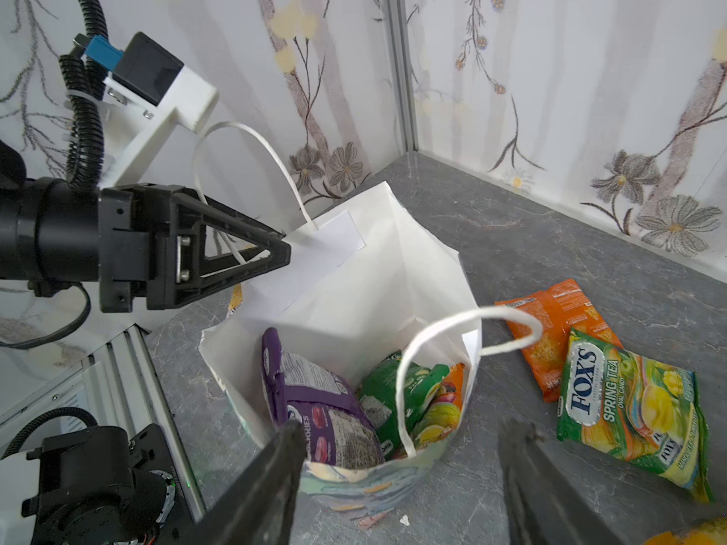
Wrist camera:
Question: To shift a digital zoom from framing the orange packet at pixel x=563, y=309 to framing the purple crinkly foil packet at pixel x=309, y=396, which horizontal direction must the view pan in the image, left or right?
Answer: Left.

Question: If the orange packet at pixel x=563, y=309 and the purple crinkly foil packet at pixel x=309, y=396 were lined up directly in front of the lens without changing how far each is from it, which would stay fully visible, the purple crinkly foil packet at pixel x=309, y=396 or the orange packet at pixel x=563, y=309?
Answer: The purple crinkly foil packet.

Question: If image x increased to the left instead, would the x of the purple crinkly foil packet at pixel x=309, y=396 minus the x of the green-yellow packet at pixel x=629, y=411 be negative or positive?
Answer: Positive.

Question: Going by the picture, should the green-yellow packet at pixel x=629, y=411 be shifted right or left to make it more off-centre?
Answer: Right.

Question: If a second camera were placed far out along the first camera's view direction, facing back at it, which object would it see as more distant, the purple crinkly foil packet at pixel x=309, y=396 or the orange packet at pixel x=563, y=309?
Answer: The purple crinkly foil packet.

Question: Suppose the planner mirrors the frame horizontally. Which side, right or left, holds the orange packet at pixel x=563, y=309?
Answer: Left.

